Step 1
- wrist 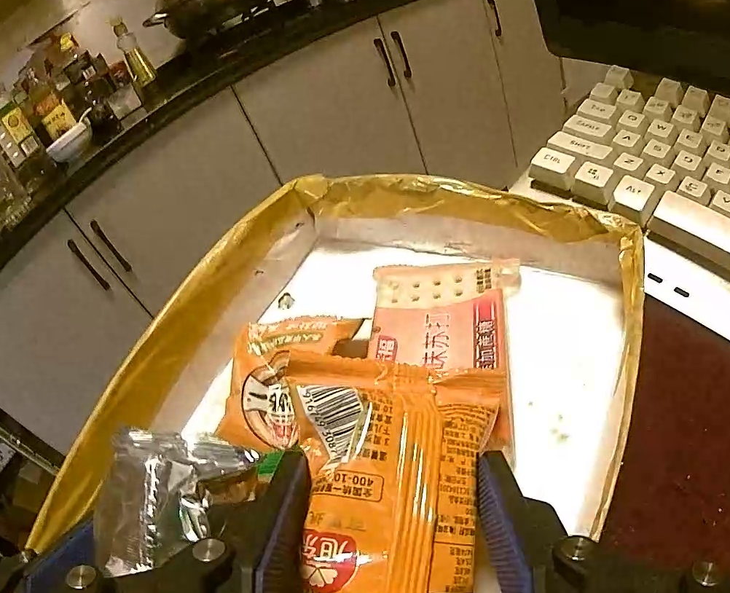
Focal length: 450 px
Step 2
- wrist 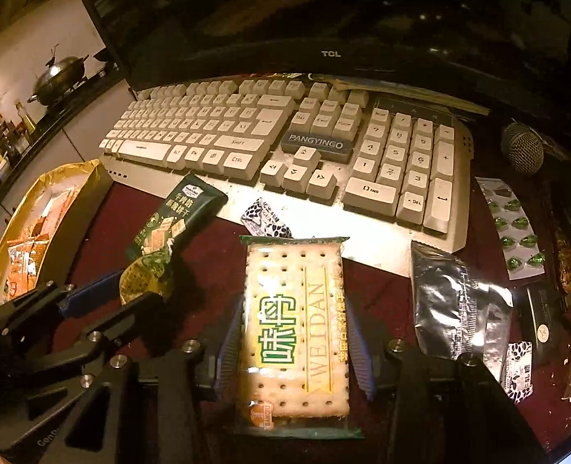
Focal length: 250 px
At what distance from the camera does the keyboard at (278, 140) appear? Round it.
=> 21 centimeters.
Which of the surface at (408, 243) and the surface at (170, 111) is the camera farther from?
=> The surface at (170, 111).
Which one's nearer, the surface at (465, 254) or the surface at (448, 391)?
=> The surface at (448, 391).
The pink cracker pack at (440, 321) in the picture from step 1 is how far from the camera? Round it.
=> 18 centimeters.
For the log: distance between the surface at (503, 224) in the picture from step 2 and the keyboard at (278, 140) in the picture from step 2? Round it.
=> 20 centimeters.
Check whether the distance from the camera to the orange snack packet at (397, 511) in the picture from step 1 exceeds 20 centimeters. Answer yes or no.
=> No.
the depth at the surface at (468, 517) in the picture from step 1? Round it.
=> 10 centimeters.
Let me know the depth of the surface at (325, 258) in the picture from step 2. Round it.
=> 12 centimeters.
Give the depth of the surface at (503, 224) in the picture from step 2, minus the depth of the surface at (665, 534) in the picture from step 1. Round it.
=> 3 centimeters.
